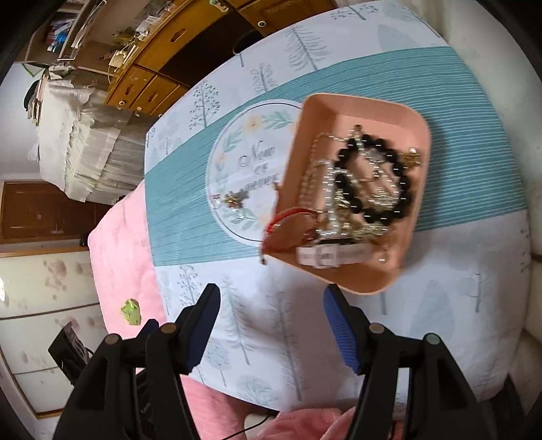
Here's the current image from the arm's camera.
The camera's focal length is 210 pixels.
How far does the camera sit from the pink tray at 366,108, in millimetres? Roughly 166 mm
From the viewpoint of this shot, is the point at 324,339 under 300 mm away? Yes
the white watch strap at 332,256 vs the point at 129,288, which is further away The point at 129,288
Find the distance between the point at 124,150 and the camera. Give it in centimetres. Roughly 107.7 cm
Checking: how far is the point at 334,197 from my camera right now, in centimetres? Roughly 20.0 cm
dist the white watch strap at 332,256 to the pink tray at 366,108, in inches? Roughly 5.9 in
